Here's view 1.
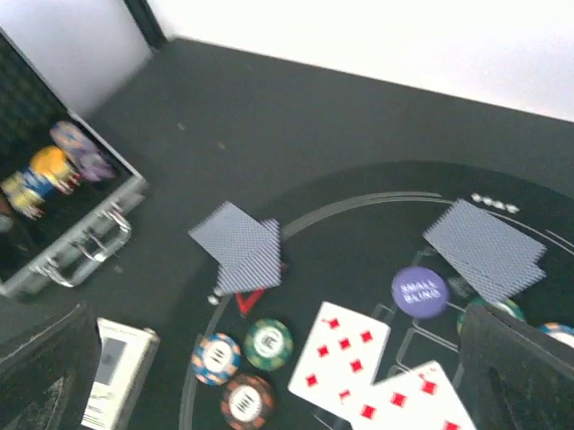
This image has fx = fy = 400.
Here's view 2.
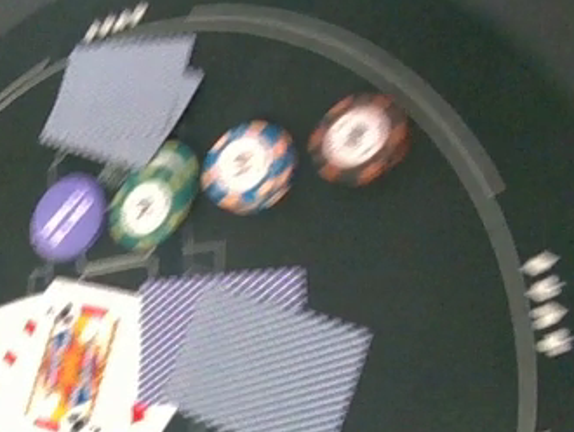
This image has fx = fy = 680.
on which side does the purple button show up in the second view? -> left
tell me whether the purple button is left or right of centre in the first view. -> right
